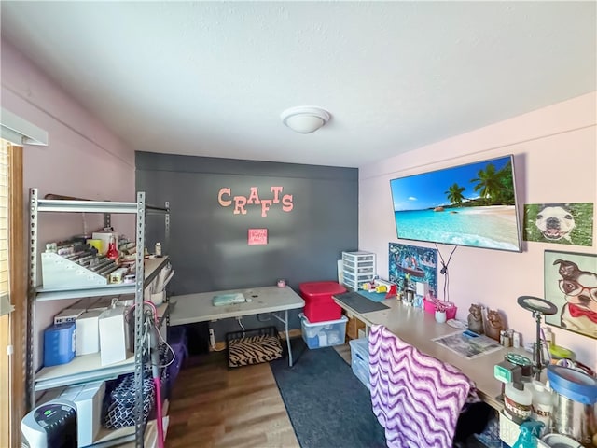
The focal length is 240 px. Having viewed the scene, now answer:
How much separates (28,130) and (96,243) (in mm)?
696

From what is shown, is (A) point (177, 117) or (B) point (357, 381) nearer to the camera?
(A) point (177, 117)

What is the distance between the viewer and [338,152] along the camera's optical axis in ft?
8.22

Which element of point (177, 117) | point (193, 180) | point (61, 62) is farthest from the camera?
point (193, 180)

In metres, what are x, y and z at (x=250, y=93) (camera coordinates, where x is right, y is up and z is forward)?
(-0.26, 0.70, 1.29)

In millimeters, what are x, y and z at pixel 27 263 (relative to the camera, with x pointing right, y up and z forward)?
(-1203, -176, 1062)

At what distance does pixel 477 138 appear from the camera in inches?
71.2

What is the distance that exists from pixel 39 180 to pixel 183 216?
61.1 inches

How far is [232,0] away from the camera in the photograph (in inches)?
28.8

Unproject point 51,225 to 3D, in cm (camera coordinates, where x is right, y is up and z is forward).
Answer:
(-126, -1, 123)

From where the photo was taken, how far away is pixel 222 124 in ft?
5.67

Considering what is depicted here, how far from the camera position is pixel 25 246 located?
41.4 inches

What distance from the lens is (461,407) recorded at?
3.51 feet

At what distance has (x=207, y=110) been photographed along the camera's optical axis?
1.49 metres

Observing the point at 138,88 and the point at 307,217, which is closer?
the point at 138,88

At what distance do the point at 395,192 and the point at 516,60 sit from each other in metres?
1.36

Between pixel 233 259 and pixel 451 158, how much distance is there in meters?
2.41

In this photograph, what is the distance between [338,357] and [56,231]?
103 inches

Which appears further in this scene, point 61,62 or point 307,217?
point 307,217

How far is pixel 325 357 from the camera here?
2629 millimetres

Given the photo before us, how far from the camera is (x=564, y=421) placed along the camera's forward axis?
3.05 feet

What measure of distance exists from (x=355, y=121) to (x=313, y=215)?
1605 millimetres

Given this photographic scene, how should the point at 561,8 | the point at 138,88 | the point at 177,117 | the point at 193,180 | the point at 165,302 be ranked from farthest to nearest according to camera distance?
1. the point at 193,180
2. the point at 165,302
3. the point at 177,117
4. the point at 138,88
5. the point at 561,8
